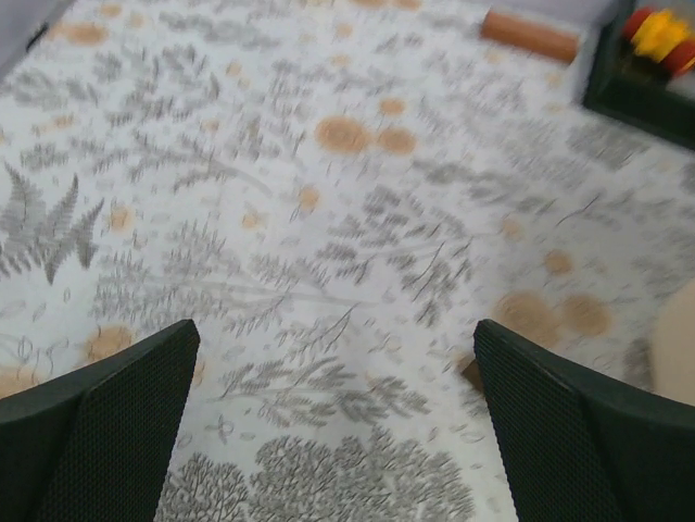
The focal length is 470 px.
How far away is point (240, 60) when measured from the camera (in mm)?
376

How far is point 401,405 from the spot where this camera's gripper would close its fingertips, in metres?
0.111

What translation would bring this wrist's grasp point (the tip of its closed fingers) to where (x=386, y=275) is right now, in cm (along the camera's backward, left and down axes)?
(-13.4, -2.6, -1.1)

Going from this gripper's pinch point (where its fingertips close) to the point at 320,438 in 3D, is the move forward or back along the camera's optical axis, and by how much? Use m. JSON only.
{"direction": "forward", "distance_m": 0.077}

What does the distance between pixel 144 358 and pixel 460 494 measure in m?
0.175

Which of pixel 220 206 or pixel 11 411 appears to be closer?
pixel 11 411

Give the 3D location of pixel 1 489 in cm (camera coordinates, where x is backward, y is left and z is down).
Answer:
(-6.4, 4.8, 3.2)

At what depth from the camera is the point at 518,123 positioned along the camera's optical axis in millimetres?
381

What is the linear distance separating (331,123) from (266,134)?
50 mm

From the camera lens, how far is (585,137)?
38.4 cm

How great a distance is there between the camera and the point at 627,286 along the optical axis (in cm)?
30.5

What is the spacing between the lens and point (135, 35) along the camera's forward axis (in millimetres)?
376

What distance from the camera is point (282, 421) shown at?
22.8cm

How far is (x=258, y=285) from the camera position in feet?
0.878

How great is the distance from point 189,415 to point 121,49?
29.6cm

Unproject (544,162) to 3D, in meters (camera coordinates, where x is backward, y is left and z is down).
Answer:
(-0.360, -0.152, -0.076)

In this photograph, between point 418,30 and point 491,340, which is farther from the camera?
point 418,30

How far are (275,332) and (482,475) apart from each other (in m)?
0.128

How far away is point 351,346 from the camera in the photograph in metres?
0.255

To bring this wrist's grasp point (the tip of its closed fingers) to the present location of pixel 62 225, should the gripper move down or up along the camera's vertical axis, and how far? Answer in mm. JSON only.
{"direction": "up", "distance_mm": 41}

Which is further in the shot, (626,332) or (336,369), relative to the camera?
(626,332)

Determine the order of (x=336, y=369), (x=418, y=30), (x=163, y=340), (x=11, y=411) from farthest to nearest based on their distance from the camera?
(x=418, y=30) → (x=336, y=369) → (x=163, y=340) → (x=11, y=411)

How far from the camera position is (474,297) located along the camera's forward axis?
28.4 centimetres

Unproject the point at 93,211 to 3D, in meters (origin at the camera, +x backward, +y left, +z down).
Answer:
(-0.279, 0.153, -0.030)

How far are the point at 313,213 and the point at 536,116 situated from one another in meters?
0.220

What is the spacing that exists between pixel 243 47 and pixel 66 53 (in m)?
0.134

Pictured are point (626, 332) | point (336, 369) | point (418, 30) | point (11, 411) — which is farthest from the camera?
point (418, 30)
